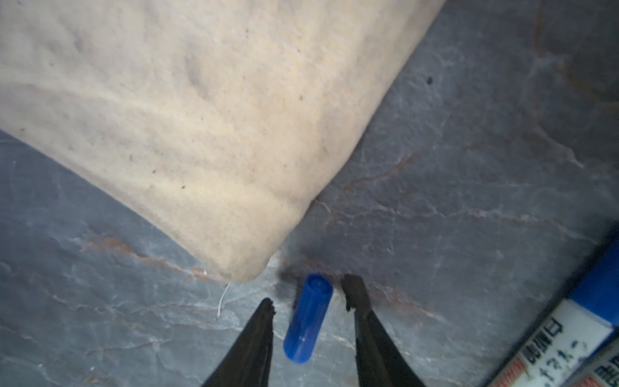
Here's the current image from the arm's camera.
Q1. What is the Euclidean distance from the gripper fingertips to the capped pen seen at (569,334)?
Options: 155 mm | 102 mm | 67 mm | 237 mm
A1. 102 mm

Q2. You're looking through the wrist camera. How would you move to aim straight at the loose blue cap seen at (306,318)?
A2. 2 mm left, then 1 mm down

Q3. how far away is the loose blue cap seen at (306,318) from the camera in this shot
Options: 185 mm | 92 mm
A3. 92 mm

